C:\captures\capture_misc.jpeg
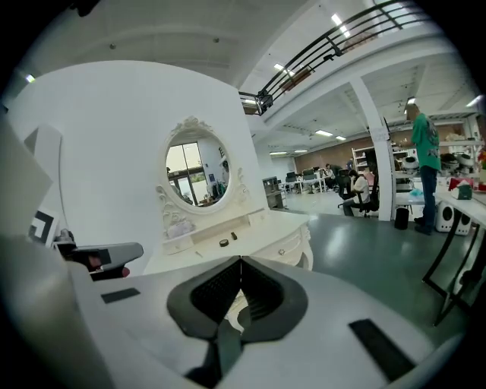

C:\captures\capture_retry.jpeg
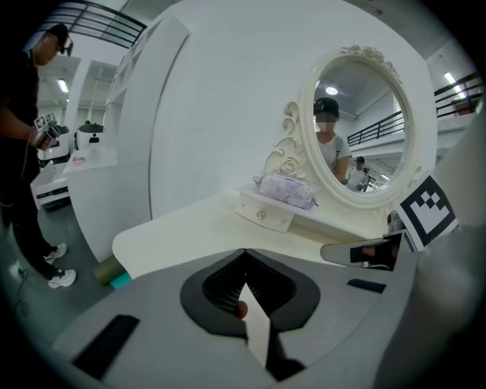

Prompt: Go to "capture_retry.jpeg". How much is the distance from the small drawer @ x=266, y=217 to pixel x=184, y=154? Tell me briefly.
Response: Around 0.54m, point to point.

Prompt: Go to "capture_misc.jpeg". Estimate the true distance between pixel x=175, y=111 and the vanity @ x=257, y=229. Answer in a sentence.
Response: I get 1.01m.

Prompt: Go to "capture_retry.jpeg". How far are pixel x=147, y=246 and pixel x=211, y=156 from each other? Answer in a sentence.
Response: My estimate is 0.44m.

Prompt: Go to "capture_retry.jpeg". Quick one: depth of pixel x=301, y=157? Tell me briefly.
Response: Maybe 0.35m.

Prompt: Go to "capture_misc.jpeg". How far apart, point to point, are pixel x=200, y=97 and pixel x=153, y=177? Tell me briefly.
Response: Around 0.74m, point to point.

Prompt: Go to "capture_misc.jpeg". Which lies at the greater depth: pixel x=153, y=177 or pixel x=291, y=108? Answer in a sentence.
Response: My answer is pixel x=291, y=108.

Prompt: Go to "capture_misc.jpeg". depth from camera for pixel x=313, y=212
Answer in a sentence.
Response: The camera is 2.80m from pixel x=313, y=212.

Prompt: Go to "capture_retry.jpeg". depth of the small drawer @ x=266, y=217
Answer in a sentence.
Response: Its depth is about 0.32m.

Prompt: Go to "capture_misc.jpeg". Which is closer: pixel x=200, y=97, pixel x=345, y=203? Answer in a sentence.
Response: The nearer one is pixel x=200, y=97.

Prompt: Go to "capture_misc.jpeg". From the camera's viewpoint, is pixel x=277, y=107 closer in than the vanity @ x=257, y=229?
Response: nope

